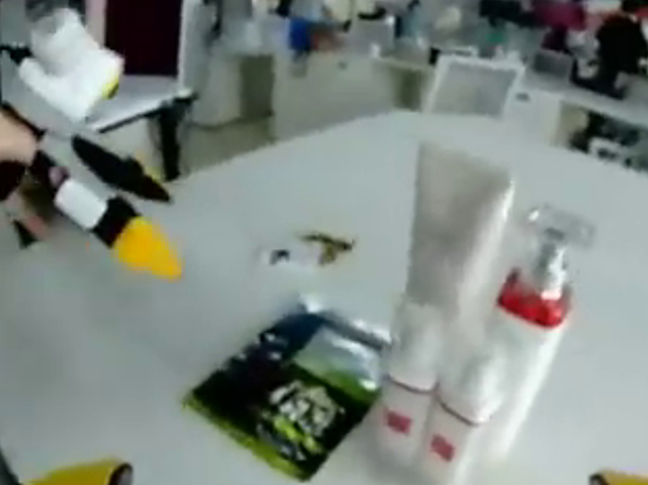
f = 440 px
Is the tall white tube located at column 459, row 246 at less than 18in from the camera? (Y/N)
Y

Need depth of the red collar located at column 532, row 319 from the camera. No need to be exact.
8in

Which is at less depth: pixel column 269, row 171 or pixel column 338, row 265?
pixel column 338, row 265

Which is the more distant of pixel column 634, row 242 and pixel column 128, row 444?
pixel column 634, row 242

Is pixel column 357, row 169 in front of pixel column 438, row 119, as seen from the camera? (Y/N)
Y

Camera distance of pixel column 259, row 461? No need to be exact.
10in

